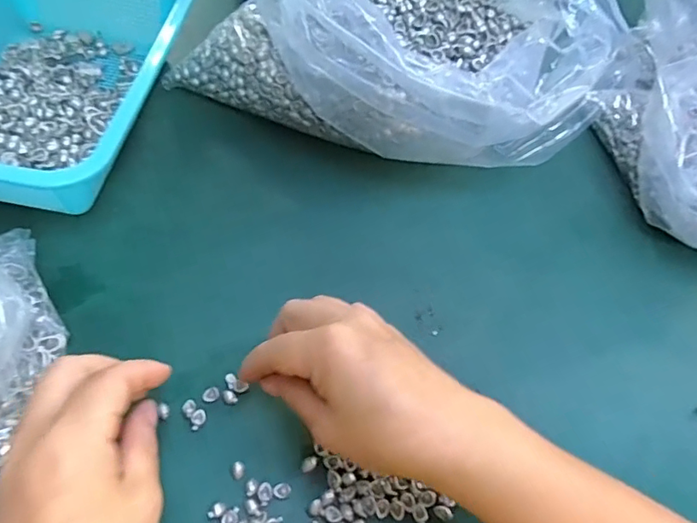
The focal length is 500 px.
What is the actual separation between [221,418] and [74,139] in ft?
0.815

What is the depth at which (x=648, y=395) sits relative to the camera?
1.249 feet

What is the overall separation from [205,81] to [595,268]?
0.359 metres

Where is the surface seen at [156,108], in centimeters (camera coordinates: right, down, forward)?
(-17.4, -13.8, 42.9)

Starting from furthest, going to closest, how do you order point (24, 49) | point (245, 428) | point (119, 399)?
point (24, 49) > point (245, 428) > point (119, 399)

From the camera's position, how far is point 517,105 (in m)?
0.385

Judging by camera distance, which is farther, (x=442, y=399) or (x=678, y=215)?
(x=678, y=215)

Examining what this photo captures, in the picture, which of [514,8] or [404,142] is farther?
[514,8]

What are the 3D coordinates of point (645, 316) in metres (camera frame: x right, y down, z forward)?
(0.219, 0.039, 0.404)

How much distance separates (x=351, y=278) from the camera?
1.274 feet

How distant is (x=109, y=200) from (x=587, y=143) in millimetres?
445

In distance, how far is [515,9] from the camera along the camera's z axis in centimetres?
44.3

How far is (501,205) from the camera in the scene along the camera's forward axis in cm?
43.3

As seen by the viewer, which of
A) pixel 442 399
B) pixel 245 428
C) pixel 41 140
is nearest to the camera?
pixel 442 399

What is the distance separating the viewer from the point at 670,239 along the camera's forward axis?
437 mm

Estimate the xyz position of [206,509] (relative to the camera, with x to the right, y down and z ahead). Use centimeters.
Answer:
(-7.8, 13.2, 27.6)

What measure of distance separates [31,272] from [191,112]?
198 mm

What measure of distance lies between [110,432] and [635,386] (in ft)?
1.136

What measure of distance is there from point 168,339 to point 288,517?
127mm

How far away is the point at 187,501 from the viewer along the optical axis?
276mm

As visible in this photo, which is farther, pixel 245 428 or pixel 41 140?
pixel 41 140

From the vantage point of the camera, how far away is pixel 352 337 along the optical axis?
0.250 metres

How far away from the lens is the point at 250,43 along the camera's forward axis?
0.412 meters
